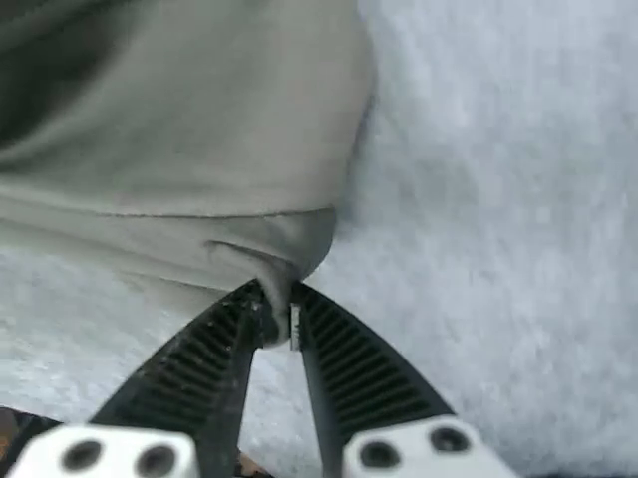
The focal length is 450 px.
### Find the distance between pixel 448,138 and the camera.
16.3 centimetres

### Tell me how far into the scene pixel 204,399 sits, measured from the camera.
8.7 centimetres

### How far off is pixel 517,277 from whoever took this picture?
19.4 centimetres

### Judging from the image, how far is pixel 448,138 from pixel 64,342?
20.5 centimetres

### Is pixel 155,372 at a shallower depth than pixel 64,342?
yes

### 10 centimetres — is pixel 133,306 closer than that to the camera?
no

